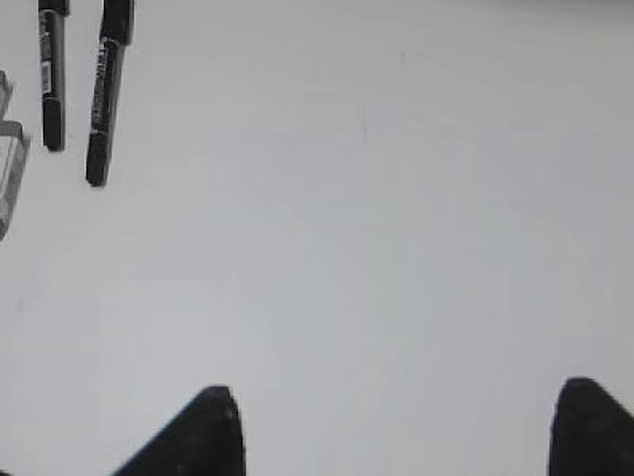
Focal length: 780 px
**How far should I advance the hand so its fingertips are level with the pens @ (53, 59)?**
roughly 0.332 meters

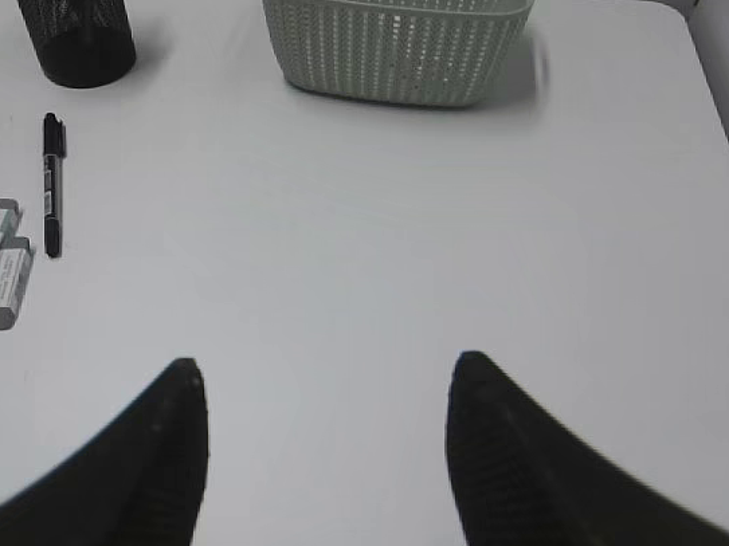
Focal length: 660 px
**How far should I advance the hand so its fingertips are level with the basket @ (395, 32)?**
roughly 0.406 meters

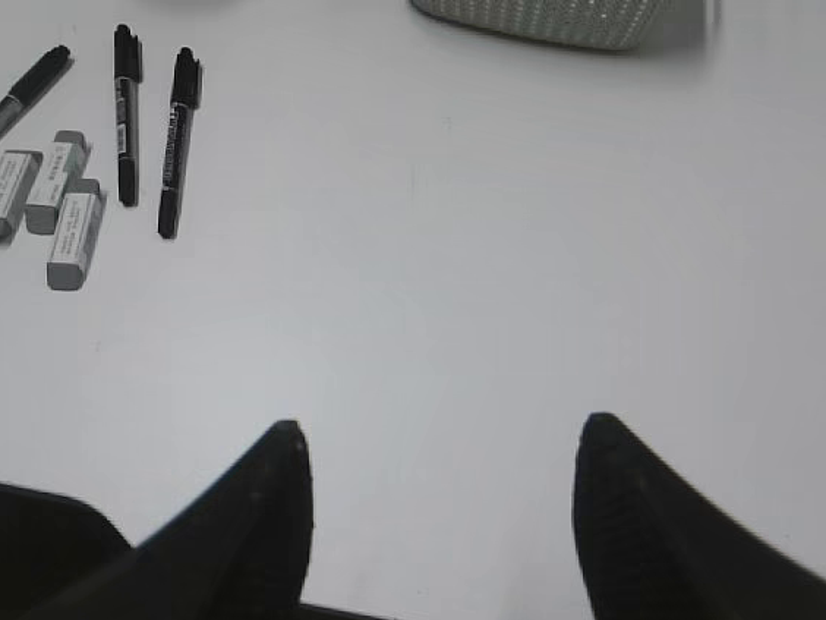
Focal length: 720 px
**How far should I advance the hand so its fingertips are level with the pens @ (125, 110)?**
roughly 0.338 meters

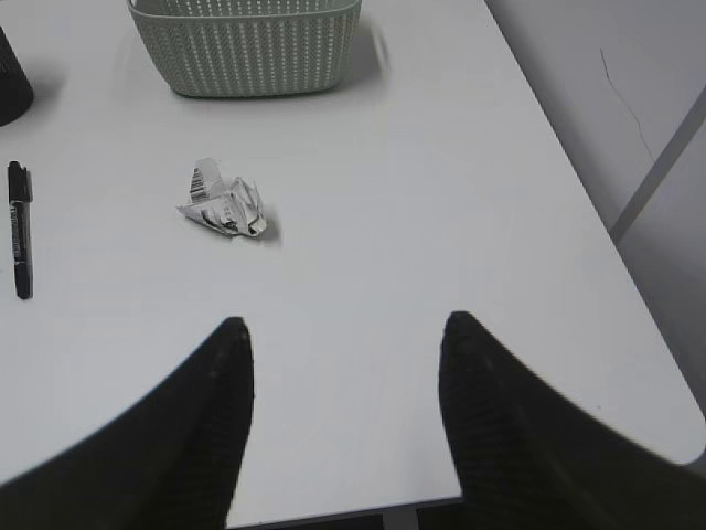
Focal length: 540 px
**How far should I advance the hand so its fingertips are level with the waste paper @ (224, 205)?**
roughly 0.303 meters

